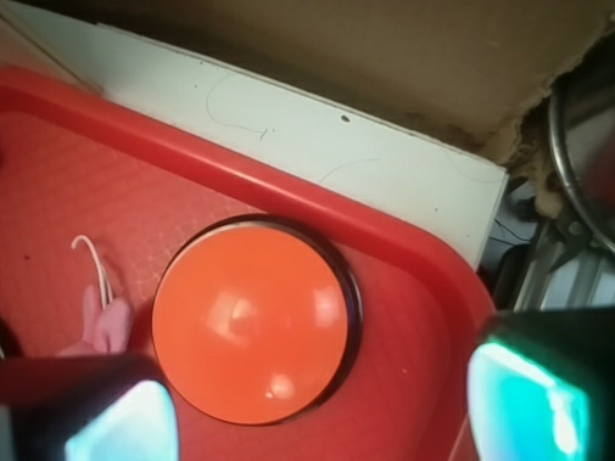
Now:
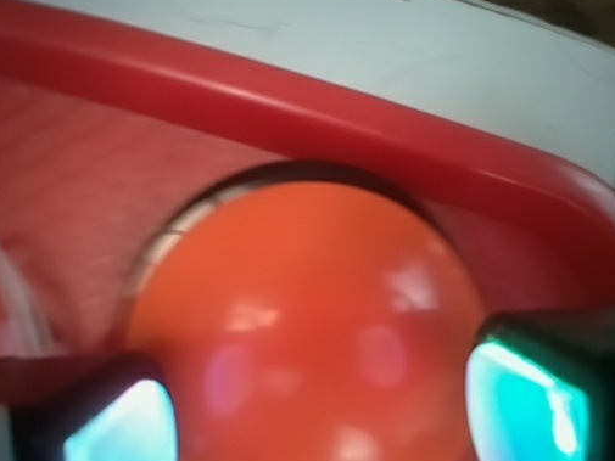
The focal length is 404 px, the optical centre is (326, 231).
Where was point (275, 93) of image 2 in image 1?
[256, 176]
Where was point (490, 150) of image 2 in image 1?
[375, 219]
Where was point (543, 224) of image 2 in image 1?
[414, 268]
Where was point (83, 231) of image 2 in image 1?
[139, 240]
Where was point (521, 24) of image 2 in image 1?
[422, 141]
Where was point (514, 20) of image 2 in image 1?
[418, 137]
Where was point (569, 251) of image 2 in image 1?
[432, 287]
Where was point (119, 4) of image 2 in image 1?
[178, 109]
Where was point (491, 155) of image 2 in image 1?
[376, 222]
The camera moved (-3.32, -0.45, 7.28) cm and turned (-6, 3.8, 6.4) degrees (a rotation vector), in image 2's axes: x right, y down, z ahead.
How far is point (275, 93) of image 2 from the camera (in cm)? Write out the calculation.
Same point in image 1: (256, 176)
Lens distortion: small
With the camera's turn undone = (256, 176) rotated by (6, -3.8, -6.4) degrees = (218, 141)
Shift in x = 218 - 275 = -57 px
Pixels from centre = 218 - 326 = -108 px
Depth = (focal length * move right - pixels from centre * move ahead) / shift = (404 * (-3.32) - (-108) * 7.28) / (-57) = (-1341.28 - (-786.24)) / (-57) = -555.04 / (-57) = 9.7 cm
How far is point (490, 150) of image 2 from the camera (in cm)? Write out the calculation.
Same point in image 1: (375, 219)
Lens distortion: small
With the camera's turn undone = (375, 219) rotated by (6, -3.8, -6.4) degrees = (344, 173)
Shift in x = 344 - 490 = -146 px
Pixels from centre = 344 - 326 = 18 px
Depth = (focal length * move right - pixels from centre * move ahead) / shift = (404 * (-3.32) - 18 * 7.28) / (-146) = (-1341.28 - 131.04) / (-146) = -1472.32 / (-146) = 10.1 cm
